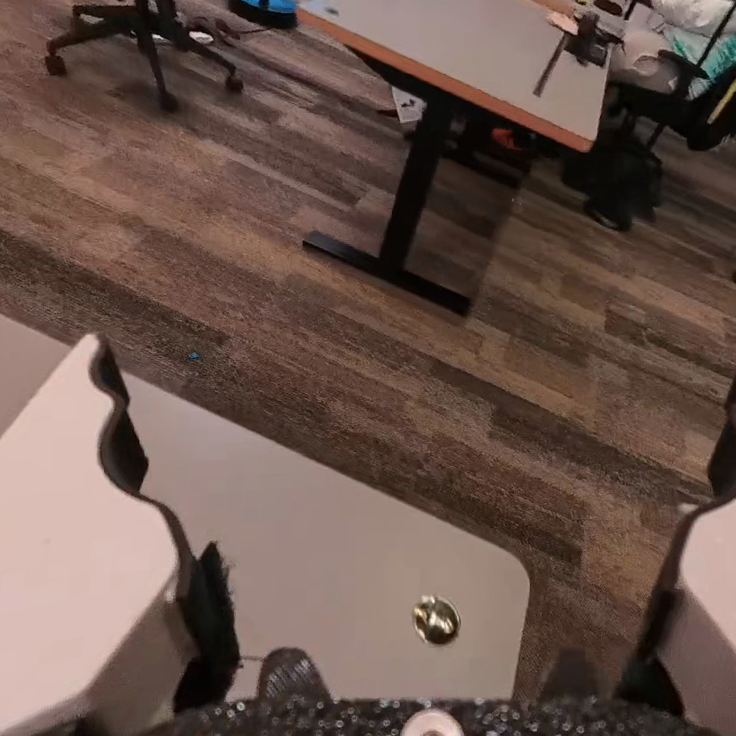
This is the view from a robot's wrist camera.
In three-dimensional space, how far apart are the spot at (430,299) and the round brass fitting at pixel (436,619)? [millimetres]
roughly 1430 millimetres
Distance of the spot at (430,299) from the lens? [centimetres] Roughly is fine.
roughly 175 centimetres
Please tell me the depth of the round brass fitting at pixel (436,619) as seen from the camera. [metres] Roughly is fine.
roughly 0.39 metres
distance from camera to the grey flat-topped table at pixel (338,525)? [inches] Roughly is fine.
roughly 17 inches
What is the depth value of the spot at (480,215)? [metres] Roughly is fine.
roughly 2.20 metres
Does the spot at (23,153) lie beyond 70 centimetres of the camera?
yes
